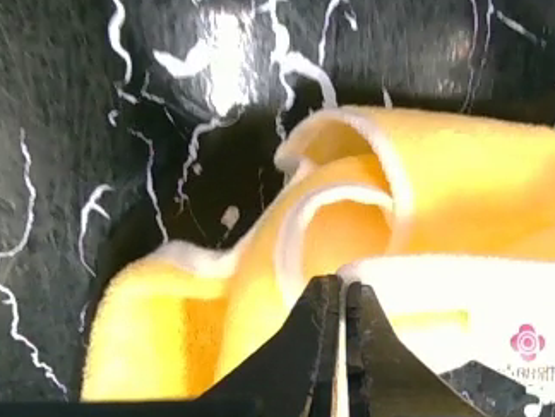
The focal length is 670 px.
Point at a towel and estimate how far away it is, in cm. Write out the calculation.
Position in the image: (540, 253)
Endpoints: (491, 366), (497, 122)
Size in the image = √((497 − 491)² + (366 − 122)²) = 244 px
Physical size ≈ 7.0 cm
Distance = focal length × physical size / size in the image = 670 × 7.0 / 244 = 19.2 cm
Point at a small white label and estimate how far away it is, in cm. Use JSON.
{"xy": [531, 345], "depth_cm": 17.8}
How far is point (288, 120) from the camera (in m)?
0.198
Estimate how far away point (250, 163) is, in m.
0.199
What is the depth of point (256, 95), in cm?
19.2
